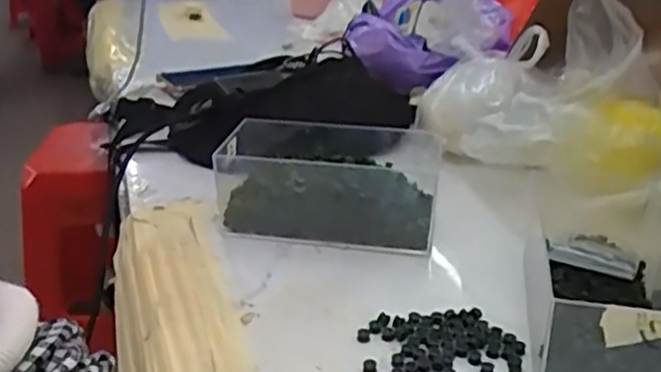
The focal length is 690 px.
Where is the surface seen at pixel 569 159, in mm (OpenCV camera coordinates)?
(178, -20, 516)

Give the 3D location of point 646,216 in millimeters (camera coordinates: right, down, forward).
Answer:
(243, 23, 531)

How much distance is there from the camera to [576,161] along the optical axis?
50.9cm

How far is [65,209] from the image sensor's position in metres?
1.301

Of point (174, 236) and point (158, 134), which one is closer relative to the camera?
point (174, 236)

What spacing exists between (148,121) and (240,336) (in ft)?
1.361

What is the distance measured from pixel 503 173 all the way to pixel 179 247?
30.4 centimetres

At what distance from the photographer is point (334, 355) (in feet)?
1.430

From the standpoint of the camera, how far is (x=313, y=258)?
21.08 inches

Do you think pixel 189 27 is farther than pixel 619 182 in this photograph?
Yes

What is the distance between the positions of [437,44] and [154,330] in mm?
537

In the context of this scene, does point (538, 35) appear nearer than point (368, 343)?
No

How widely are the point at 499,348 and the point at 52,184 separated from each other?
1091 millimetres

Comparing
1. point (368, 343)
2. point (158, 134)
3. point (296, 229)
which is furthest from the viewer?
point (158, 134)

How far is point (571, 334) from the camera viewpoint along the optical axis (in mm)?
401

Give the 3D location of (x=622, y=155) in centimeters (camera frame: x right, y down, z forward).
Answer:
(21.7, -2.3, 51.5)

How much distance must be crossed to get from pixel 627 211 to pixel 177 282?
0.348 metres

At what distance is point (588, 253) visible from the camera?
0.494m

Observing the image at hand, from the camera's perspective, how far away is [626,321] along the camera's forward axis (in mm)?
364

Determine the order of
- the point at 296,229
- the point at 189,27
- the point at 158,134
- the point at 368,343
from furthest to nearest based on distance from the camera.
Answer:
the point at 189,27
the point at 158,134
the point at 296,229
the point at 368,343

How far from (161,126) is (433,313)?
1.418 ft

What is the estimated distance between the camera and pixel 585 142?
1.564ft

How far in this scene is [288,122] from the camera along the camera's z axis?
61.3 centimetres
